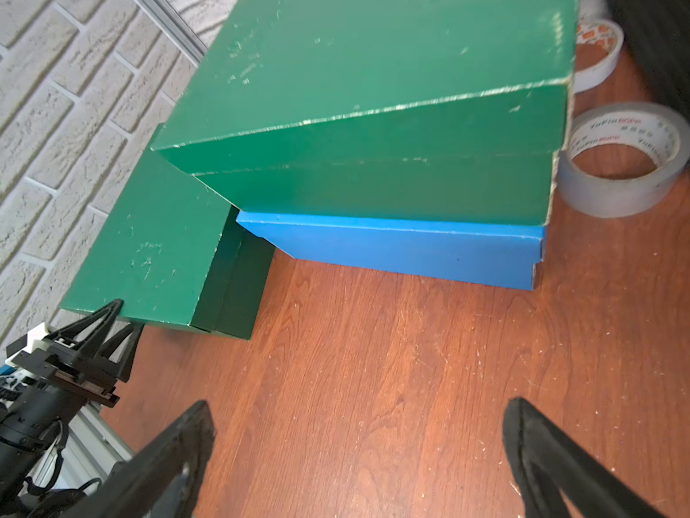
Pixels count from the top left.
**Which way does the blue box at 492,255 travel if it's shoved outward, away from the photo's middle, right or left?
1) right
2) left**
1) right

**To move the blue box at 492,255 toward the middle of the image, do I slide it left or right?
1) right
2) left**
2) left

